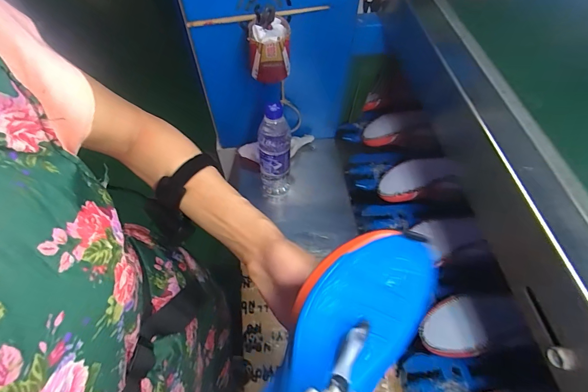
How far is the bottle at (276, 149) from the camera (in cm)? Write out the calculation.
Edges: (274, 102), (274, 196)
Real size ~ 18.2 cm
Size in pixels = 196 - 102 = 94 px
Focal length ~ 330 px
Depth = focal length * real size / size in pixels = 330 * 18.2 / 94 = 63.9 cm
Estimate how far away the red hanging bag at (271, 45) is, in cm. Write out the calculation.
Edges: (275, 17), (274, 83)
Real size ~ 10.8 cm
Size in pixels = sqrt((275 - 274)**2 + (83 - 17)**2) = 66 px
Depth = focal length * real size / size in pixels = 330 * 10.8 / 66 = 54.0 cm
